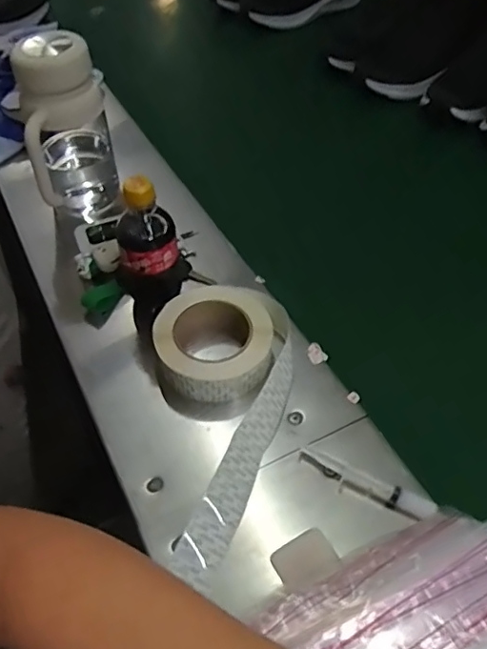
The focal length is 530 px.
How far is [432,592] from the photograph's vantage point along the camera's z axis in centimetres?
37.6

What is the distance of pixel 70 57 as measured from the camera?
58.2cm

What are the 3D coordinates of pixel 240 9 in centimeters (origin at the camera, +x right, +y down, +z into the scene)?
(-0.9, -64.6, 110.9)

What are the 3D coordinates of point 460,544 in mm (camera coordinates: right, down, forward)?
(156, 160, 398)

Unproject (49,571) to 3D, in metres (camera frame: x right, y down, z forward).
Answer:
(-0.104, 0.132, 0.276)

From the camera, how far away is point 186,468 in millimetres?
483

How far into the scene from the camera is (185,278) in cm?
64.1

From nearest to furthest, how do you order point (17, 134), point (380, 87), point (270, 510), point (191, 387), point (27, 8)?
point (270, 510), point (191, 387), point (17, 134), point (380, 87), point (27, 8)

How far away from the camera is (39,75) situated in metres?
0.579

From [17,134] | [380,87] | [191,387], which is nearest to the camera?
[191,387]

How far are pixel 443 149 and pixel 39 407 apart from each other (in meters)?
0.798

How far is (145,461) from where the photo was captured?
1.643 ft

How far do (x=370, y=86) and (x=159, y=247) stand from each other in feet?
1.913

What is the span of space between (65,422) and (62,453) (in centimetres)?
5.7

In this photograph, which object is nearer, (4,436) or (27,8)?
(4,436)

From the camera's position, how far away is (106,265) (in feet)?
2.081

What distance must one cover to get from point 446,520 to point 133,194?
384mm

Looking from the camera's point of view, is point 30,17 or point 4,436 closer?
point 4,436

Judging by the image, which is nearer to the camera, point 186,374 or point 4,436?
point 186,374

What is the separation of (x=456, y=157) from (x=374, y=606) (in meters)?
0.720

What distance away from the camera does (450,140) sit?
2.862ft

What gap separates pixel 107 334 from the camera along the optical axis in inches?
33.95

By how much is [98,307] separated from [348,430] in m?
0.303
